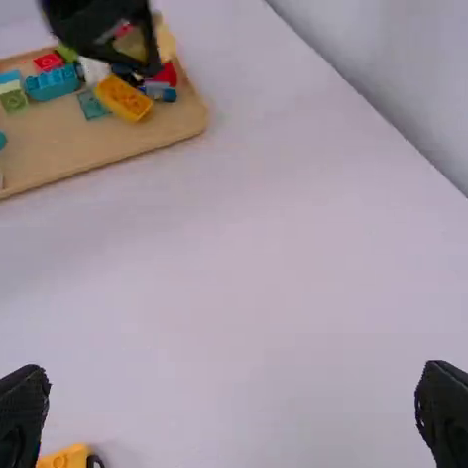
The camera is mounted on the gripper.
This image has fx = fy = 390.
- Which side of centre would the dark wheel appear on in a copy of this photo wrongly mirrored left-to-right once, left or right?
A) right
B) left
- A)
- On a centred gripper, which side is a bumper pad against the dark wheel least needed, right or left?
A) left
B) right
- B)
